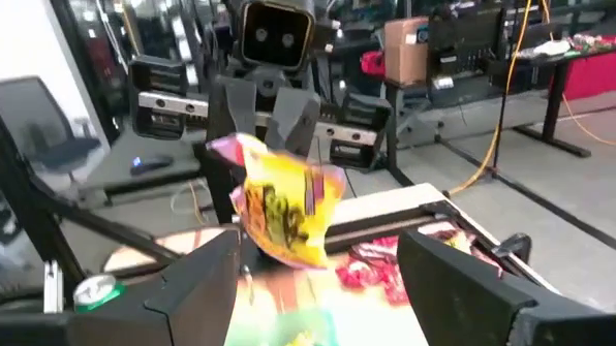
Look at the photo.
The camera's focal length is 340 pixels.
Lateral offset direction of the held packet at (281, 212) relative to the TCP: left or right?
Left.
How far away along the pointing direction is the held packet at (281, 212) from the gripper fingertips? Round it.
3 centimeters.
